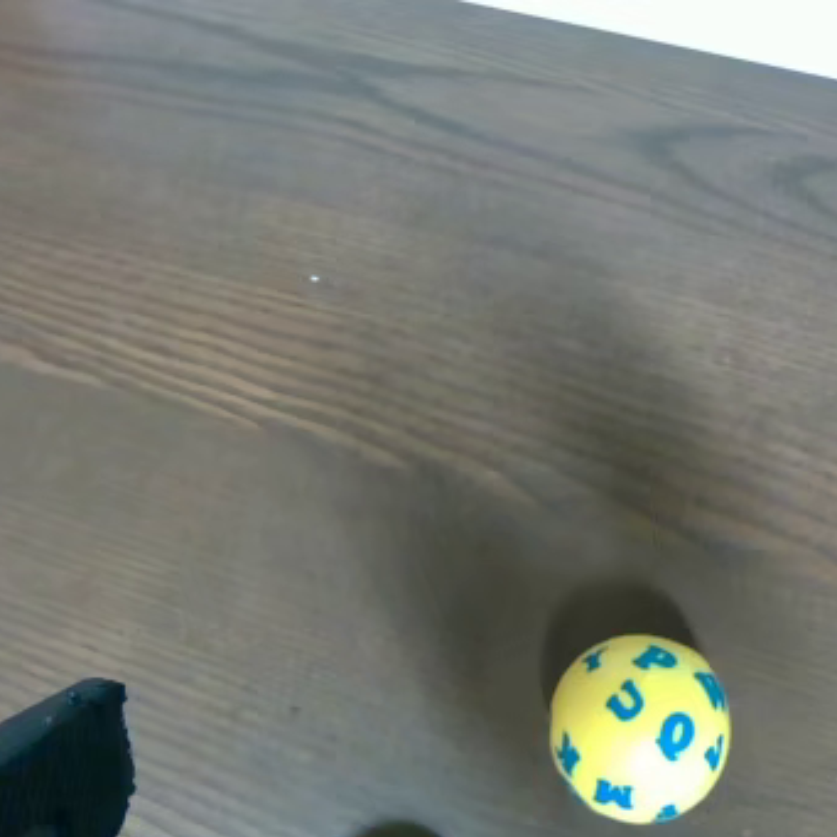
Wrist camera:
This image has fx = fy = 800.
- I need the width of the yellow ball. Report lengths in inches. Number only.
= 2.4
